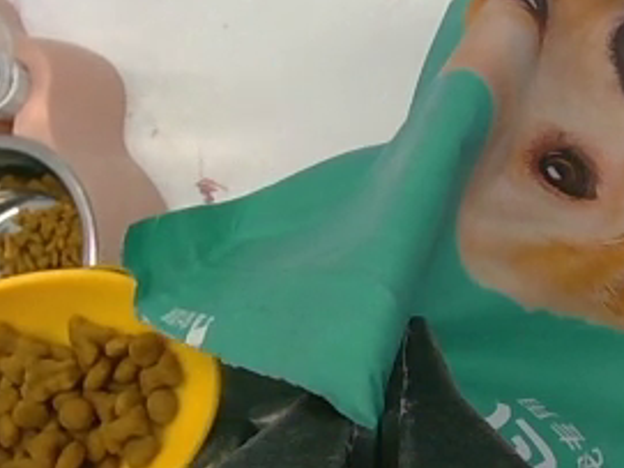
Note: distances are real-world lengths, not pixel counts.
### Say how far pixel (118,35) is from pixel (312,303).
447 mm.

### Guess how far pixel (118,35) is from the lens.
546 mm.

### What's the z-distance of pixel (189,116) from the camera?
519 mm.

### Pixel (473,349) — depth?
170 mm.

